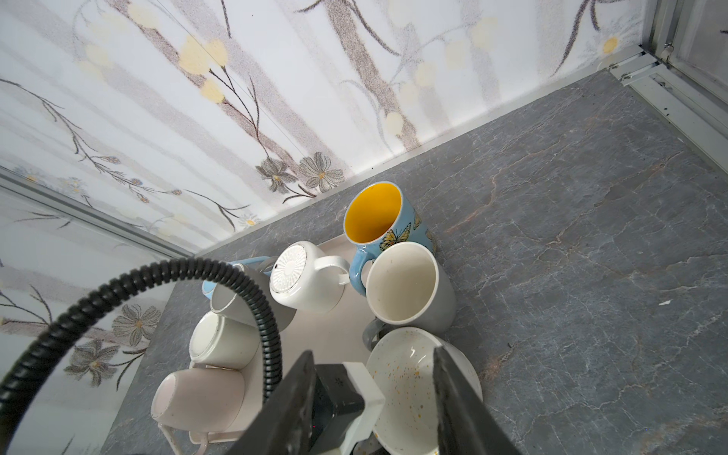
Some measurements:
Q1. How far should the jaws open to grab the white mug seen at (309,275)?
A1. 11.5 cm

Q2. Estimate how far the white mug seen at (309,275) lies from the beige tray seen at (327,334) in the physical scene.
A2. 10.2 cm

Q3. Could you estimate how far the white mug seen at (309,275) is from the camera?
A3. 36.1 cm

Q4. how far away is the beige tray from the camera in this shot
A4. 39.8 cm

